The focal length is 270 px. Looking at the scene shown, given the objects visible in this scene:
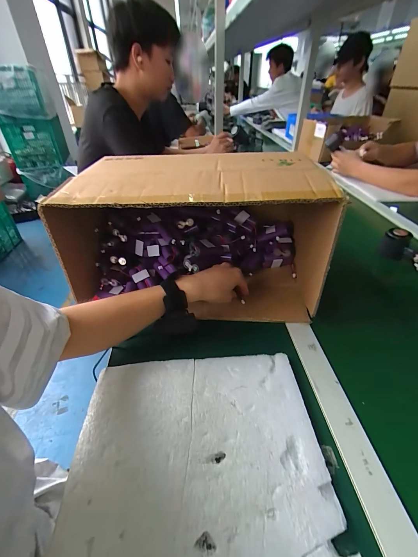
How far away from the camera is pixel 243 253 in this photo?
2.001 ft

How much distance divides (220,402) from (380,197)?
39.03 inches

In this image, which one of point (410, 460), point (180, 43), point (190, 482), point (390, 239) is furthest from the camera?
point (180, 43)

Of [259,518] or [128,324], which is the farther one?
[128,324]

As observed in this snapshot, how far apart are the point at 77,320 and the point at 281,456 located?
0.31m

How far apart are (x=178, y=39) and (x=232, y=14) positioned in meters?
0.48

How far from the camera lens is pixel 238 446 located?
29.2 centimetres

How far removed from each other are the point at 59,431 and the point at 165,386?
997 millimetres

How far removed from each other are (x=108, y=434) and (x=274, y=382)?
0.22 meters

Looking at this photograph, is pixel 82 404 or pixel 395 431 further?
pixel 82 404

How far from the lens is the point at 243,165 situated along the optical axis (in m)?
0.44

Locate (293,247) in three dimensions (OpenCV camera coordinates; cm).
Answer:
(17.9, -6.3, 57.9)

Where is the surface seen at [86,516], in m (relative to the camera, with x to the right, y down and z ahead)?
(-0.120, 0.234, 0.238)

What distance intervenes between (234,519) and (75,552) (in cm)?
14.8

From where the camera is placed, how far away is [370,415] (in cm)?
33.7

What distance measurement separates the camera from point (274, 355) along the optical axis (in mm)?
397

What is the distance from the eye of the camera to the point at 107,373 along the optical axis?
1.270 feet

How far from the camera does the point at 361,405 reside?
0.35 meters

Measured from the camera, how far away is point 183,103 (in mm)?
2294

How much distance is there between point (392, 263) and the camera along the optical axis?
0.66 m

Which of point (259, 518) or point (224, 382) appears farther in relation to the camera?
point (224, 382)

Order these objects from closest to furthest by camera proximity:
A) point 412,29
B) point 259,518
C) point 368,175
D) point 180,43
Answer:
point 259,518 → point 180,43 → point 368,175 → point 412,29

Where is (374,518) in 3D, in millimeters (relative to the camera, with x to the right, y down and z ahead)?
(163, 238, 244)
